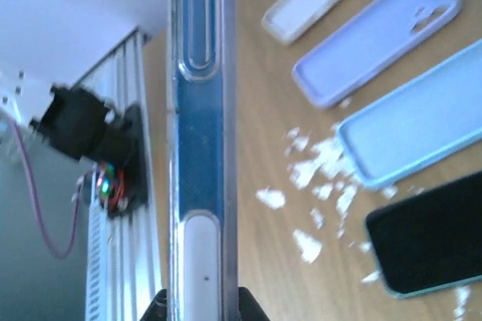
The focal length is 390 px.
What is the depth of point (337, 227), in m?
0.331
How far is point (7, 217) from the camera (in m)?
0.772
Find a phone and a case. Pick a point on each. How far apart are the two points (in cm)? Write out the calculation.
Phone: pixel (445, 237), depth: about 26.9 cm
Case: pixel (418, 5), depth: about 37.0 cm
Gap in the image plane: about 21.0 cm
Depth gap = 37.0 - 26.9 = 10.1 cm
Distance = sqrt(gap in the image plane^2 + depth gap^2) = sqrt(21.0^2 + 10.1^2) = 23.3 cm
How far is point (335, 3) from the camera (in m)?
0.450
